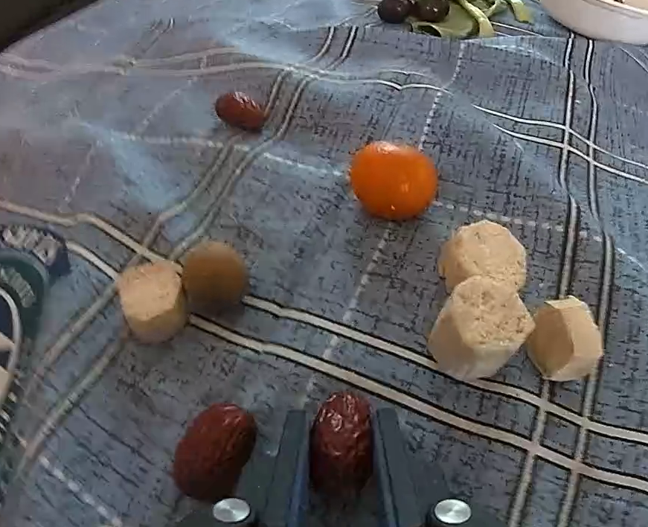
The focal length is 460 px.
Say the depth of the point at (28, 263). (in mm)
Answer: ~176 mm
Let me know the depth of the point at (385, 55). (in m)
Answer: ~0.259 m
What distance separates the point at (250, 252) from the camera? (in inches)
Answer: ~6.5 in
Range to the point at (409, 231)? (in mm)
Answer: ~168 mm
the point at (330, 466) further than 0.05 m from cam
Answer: yes
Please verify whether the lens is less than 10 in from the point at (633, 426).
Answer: yes
